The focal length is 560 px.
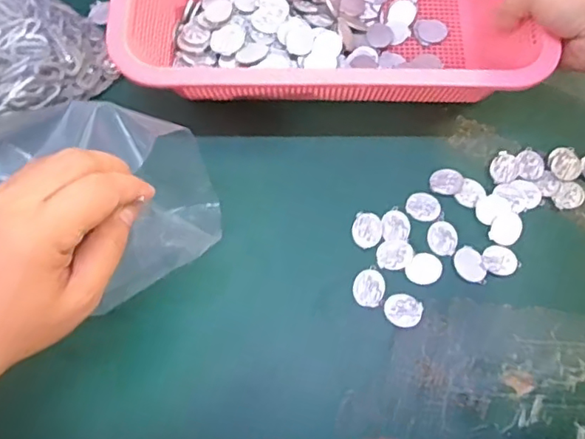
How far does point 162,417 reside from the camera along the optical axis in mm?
371

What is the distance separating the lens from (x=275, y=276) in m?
0.396

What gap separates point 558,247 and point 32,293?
33.6 cm

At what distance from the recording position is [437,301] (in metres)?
0.386

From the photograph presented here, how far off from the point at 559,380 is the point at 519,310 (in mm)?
50

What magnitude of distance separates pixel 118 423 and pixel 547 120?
1.232 ft

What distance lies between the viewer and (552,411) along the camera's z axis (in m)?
0.364

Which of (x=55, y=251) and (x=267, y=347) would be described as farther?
(x=267, y=347)

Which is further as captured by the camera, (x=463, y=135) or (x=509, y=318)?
(x=463, y=135)

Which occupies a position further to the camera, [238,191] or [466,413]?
[238,191]

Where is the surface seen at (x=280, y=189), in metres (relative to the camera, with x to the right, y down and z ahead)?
(-0.008, -0.022, 0.412)

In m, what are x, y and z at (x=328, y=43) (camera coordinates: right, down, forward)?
(0.028, -0.137, 0.427)

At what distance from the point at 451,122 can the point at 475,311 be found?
0.483 feet

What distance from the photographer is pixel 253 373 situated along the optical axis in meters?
0.380

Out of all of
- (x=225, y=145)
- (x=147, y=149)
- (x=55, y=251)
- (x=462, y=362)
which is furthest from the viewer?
(x=225, y=145)

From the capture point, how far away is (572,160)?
16.27 inches

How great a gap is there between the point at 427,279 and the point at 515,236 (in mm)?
75

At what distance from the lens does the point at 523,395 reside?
14.46 inches

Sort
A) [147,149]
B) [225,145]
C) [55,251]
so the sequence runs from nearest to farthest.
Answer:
[55,251] < [147,149] < [225,145]

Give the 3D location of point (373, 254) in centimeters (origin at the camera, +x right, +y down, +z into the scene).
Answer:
(5.8, 2.4, 39.8)

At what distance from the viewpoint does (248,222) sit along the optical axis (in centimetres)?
40.3

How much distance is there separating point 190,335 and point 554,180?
0.285 metres

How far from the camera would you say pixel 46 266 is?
0.264 metres
